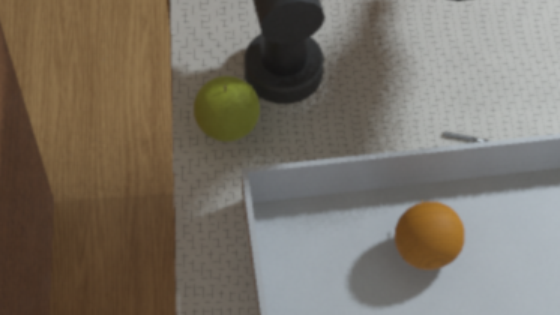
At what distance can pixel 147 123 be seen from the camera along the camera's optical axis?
2.355 metres

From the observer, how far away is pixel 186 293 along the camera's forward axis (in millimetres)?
1393

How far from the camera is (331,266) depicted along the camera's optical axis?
4.624ft

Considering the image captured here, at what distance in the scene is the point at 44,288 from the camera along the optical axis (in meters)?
2.095

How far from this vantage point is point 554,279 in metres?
1.401

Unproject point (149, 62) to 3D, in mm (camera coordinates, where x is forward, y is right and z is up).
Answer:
(2434, -264, 193)

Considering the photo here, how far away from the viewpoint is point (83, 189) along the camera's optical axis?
2.275 metres

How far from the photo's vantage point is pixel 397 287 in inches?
54.93

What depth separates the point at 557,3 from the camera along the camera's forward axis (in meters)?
1.628

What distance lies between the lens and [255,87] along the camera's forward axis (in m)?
1.524
